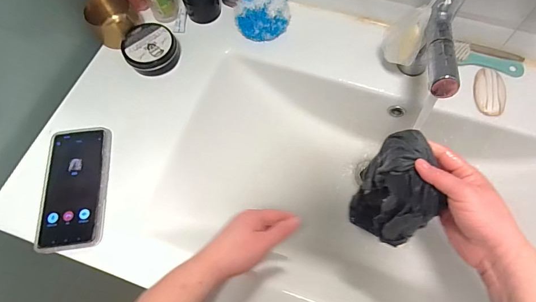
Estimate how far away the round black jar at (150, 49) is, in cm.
52.3
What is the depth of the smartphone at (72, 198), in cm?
44.6
